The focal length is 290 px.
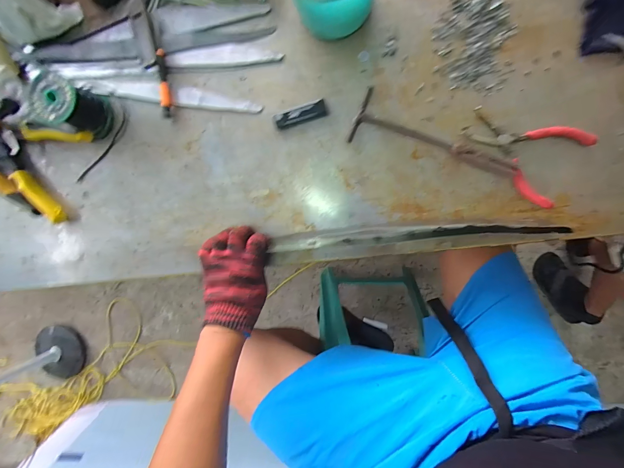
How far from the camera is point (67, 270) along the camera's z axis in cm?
50.8

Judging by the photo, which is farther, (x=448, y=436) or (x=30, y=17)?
(x=30, y=17)

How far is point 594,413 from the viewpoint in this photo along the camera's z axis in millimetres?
360

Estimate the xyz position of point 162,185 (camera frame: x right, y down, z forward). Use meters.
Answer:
(-0.233, -0.076, 0.451)

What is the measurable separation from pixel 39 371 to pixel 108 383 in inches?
11.79

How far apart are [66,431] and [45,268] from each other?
1238mm

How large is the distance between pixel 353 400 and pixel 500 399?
196 millimetres

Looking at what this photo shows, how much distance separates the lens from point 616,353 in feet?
3.66

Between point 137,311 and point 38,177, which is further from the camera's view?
point 137,311

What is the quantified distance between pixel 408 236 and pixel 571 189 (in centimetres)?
21.7

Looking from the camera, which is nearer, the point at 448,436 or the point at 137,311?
the point at 448,436

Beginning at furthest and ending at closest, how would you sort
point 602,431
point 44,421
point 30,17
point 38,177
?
1. point 44,421
2. point 38,177
3. point 30,17
4. point 602,431

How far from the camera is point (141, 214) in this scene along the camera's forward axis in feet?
1.48

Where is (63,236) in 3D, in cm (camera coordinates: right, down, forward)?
(-42.4, 0.5, 49.3)

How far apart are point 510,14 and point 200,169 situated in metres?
0.47

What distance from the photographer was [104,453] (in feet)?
3.90

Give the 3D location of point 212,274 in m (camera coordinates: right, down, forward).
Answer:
(-0.138, 0.055, 0.401)

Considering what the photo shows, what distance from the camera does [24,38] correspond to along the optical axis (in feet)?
1.45

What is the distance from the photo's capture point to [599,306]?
2.991ft

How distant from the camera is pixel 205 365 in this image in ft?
1.14

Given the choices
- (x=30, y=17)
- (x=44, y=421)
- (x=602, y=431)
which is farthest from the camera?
(x=44, y=421)

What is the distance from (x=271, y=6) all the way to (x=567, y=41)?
0.39m

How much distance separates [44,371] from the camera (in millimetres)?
1367
